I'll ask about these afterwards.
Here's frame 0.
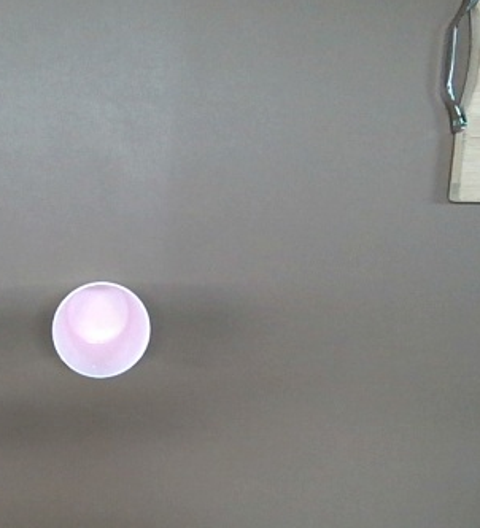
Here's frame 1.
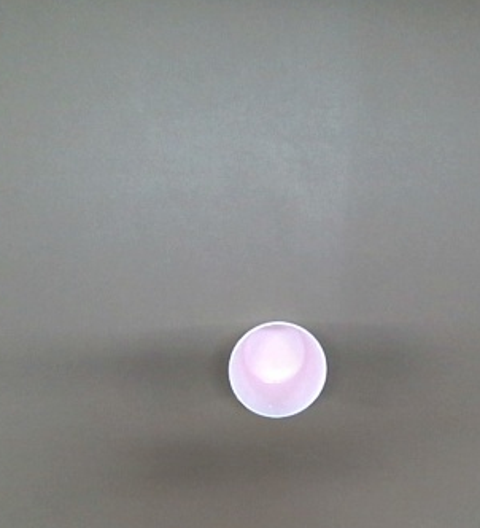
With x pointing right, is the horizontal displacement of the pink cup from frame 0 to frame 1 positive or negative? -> positive
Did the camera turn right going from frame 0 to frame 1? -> no
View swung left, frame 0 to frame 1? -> yes
